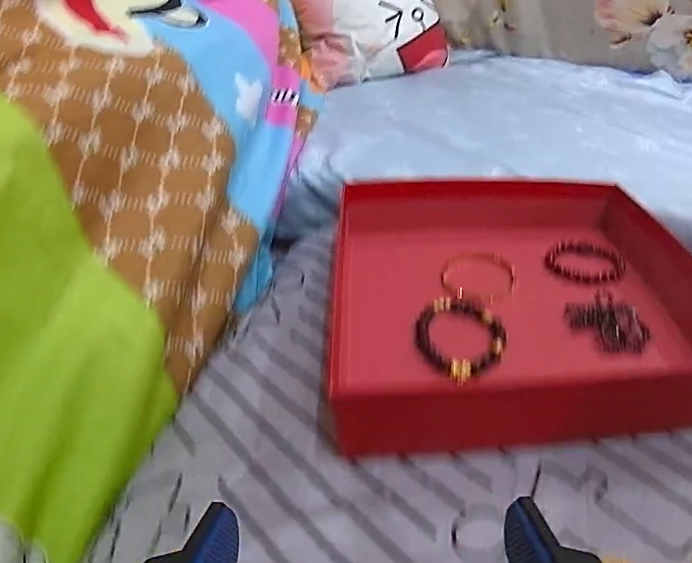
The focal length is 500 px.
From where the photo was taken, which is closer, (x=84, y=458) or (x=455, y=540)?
(x=455, y=540)

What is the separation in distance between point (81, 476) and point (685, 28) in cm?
132.1

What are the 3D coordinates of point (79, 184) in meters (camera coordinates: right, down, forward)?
(-0.148, -0.060, 0.248)

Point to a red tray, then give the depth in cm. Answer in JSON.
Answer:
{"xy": [531, 416], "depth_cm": 20.9}

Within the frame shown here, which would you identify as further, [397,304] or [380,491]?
[397,304]

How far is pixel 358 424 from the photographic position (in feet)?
0.698

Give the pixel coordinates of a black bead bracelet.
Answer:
[460, 339]

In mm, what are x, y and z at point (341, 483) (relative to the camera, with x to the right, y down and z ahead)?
(-2, 92, 217)

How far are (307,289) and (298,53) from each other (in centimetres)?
39.0

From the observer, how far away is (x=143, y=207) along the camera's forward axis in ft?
0.941

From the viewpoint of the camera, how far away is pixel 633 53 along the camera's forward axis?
0.953m

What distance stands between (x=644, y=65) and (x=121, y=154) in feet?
3.843

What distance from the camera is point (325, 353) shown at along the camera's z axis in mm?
298

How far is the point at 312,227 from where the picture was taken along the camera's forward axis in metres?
0.492

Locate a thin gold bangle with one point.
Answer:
(479, 275)

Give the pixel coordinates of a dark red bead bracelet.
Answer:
(586, 259)

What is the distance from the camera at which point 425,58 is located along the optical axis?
3.035 ft

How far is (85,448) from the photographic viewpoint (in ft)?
0.696

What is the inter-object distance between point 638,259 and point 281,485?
32.1cm

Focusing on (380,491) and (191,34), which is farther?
(191,34)

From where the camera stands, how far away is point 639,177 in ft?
1.462
